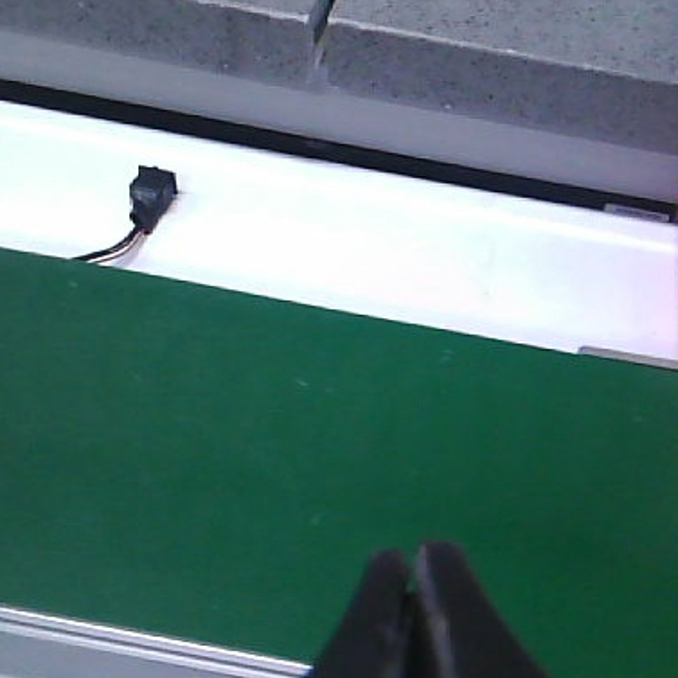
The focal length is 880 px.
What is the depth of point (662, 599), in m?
0.30
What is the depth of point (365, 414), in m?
0.34
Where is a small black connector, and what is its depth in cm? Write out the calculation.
Position in the image: (153, 189)
Edge pixels: (133, 224), (163, 171)
Size in the image = √((163 − 133)² + (224 − 171)²) = 61 px
True size ≈ 3.6 cm
Depth = focal length × true size / size in the image = 880 × 3.6 / 61 = 51.9 cm
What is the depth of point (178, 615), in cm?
28.7
